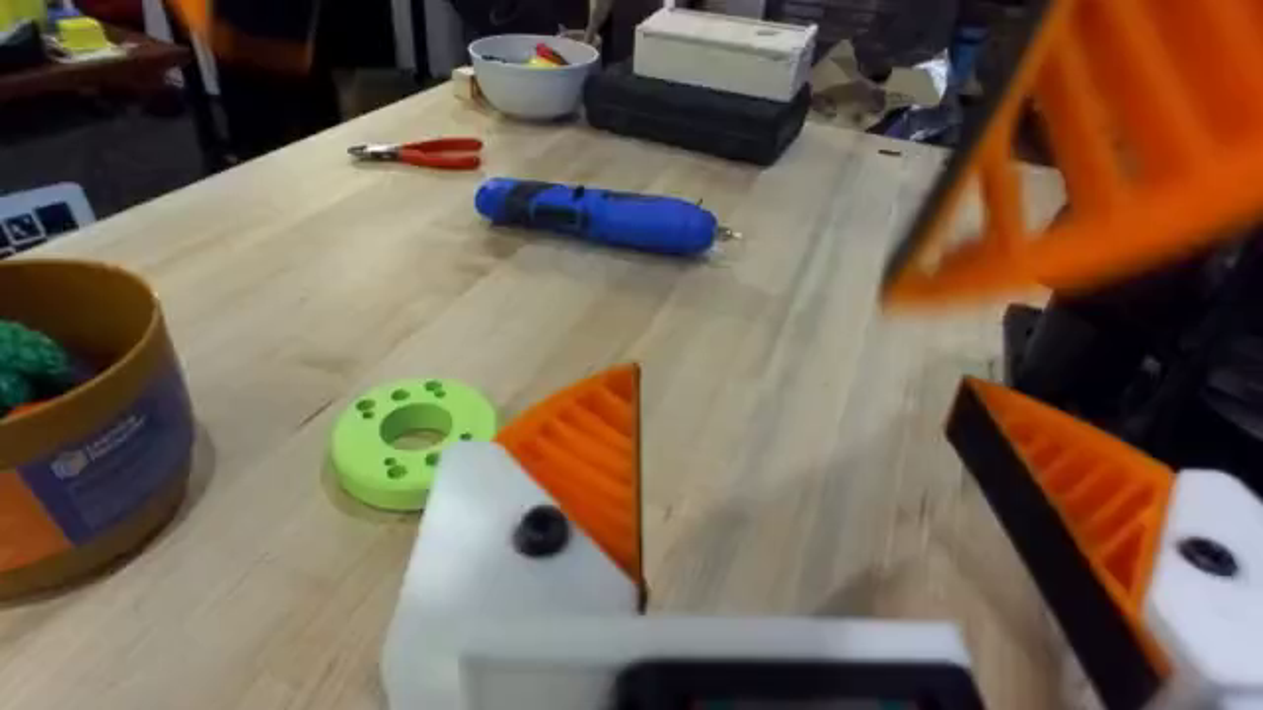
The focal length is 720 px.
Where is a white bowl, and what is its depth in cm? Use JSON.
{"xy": [527, 91], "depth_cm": 80.7}
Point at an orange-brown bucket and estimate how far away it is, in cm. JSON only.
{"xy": [93, 446], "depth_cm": 28.6}
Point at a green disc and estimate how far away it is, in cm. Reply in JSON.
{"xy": [415, 415], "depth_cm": 40.2}
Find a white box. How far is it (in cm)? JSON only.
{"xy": [725, 52], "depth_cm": 77.6}
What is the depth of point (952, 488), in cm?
40.5
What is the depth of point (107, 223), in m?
0.588
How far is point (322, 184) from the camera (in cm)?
67.6
